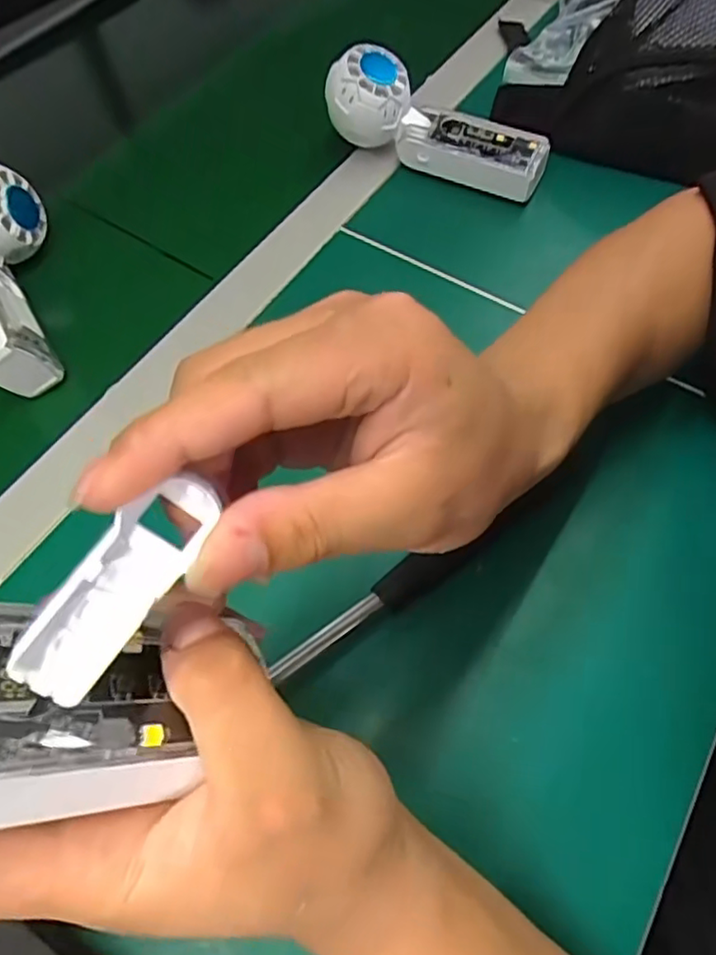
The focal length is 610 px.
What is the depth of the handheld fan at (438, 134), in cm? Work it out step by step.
Endpoints: (327, 73), (534, 188)
Physical size ≈ 18.3 cm
Size in pixels = √((534 − 327)² + (188 − 73)²) = 237 px
Distance = focal length × physical size ÷ size in pixels = 610 × 18.3 ÷ 237 = 47.1 cm
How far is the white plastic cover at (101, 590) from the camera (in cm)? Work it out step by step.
Endpoints: (201, 477), (33, 692)
Physical size ≈ 6.3 cm
Size in pixels = √((201 − 33)² + (692 − 477)²) = 273 px
Distance = focal length × physical size ÷ size in pixels = 610 × 6.3 ÷ 273 = 14.1 cm
